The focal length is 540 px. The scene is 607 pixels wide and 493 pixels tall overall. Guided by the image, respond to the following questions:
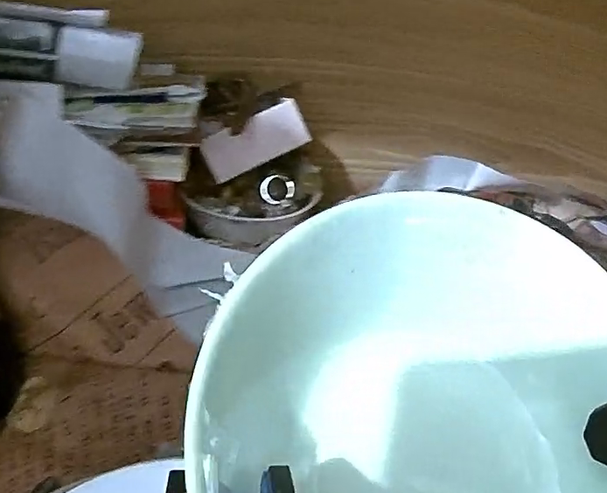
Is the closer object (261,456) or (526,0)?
(261,456)

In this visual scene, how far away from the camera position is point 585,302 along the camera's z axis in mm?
154

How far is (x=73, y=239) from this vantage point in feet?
0.861

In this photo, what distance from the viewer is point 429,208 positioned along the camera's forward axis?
0.157 meters

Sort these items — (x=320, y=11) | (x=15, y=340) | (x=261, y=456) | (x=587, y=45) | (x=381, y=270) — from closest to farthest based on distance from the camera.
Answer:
(x=261, y=456) < (x=381, y=270) < (x=15, y=340) < (x=320, y=11) < (x=587, y=45)

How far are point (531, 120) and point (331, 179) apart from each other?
0.701ft

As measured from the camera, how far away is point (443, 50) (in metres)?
0.431

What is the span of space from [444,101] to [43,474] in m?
0.422

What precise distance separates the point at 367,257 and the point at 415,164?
0.330 metres

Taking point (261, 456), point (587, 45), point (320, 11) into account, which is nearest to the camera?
point (261, 456)

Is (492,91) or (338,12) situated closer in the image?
(338,12)

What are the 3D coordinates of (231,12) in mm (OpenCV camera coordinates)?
(-48, -177, 374)

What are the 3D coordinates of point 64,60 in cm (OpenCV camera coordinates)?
(-11.7, -10.0, 24.4)

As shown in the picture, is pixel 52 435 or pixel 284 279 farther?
pixel 52 435

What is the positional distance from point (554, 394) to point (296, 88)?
328 mm

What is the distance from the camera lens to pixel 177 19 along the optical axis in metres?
0.367

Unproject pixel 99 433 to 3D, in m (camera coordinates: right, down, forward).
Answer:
(-0.101, 0.091, 0.240)

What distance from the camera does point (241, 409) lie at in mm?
128

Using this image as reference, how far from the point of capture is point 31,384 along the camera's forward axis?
25.7 cm

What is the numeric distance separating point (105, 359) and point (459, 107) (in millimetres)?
370

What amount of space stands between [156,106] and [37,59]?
75mm

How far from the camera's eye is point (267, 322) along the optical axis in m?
0.135

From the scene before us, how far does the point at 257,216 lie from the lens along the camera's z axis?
1.180 ft
